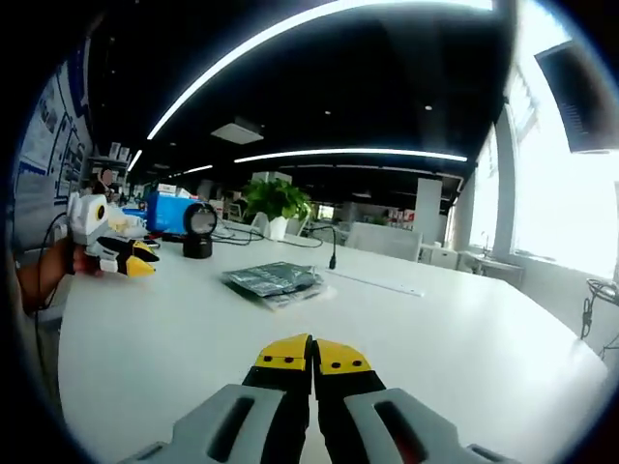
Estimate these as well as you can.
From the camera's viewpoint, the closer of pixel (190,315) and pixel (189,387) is pixel (189,387).
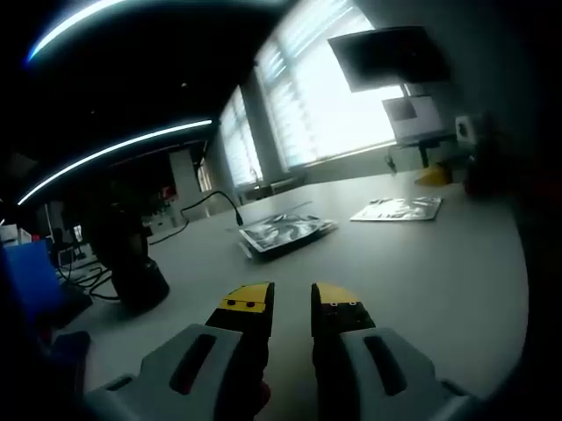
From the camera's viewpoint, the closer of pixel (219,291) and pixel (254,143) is pixel (219,291).
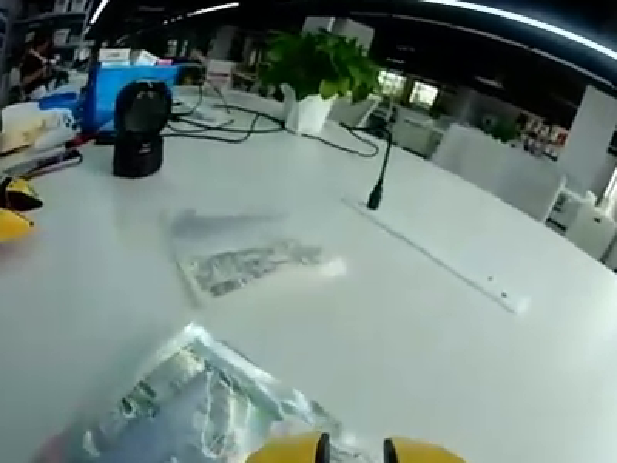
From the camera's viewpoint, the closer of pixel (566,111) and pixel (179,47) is pixel (566,111).
